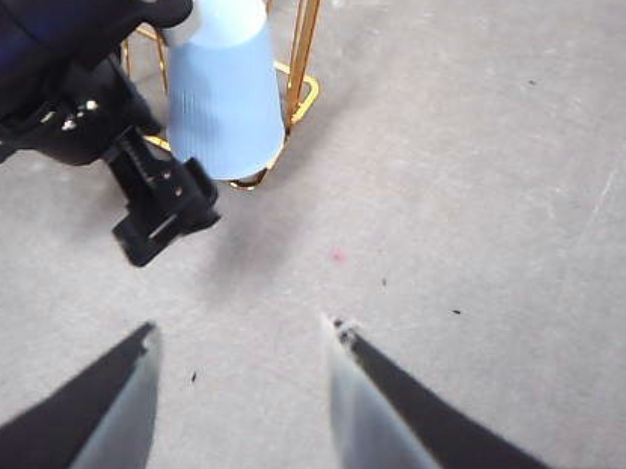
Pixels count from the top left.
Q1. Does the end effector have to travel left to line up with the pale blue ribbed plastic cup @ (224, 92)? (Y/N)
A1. Y

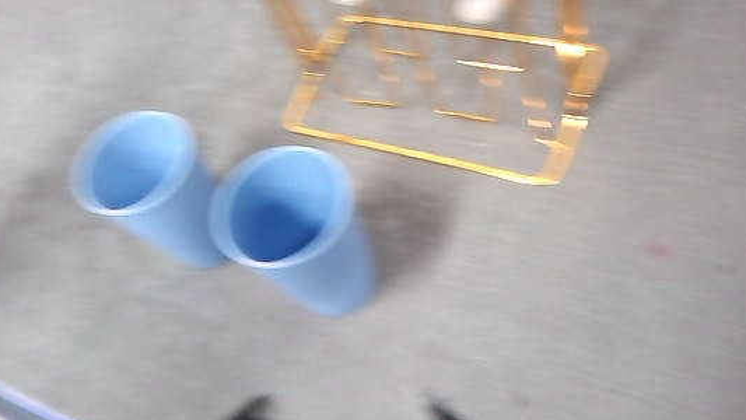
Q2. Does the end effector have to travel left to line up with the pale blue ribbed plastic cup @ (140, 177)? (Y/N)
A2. Y

